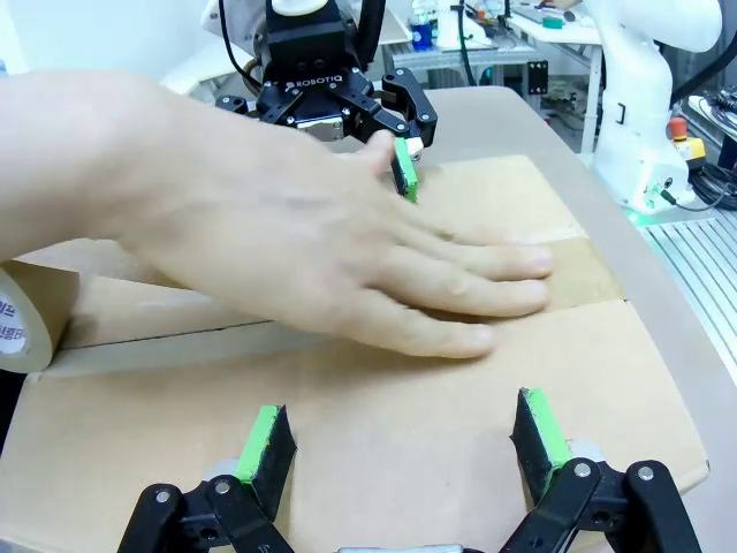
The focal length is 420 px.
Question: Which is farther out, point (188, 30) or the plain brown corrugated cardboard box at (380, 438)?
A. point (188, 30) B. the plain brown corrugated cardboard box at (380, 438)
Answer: A. point (188, 30)

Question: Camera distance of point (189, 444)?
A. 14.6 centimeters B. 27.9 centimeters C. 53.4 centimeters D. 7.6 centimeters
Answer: A. 14.6 centimeters

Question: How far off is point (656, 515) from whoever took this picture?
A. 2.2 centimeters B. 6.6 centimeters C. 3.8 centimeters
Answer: B. 6.6 centimeters

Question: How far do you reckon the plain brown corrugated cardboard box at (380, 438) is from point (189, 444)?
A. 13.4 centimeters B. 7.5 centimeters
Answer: B. 7.5 centimeters

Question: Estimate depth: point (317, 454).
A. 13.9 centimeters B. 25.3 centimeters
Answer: A. 13.9 centimeters

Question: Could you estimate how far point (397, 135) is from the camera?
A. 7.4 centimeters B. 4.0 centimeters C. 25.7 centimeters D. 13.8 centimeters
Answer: C. 25.7 centimeters

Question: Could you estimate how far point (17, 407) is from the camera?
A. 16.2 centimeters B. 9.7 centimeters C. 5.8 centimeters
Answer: A. 16.2 centimeters

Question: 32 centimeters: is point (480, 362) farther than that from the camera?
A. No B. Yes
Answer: A. No

